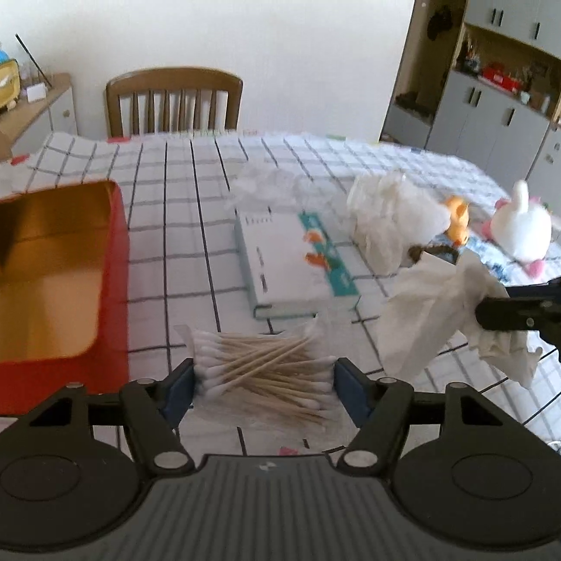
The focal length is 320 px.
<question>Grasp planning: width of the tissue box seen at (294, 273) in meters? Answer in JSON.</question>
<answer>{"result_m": 0.087}</answer>
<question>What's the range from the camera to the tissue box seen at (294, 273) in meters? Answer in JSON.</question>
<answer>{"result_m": 0.260}</answer>
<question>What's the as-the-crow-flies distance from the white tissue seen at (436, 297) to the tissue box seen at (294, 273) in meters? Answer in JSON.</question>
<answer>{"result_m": 0.117}</answer>
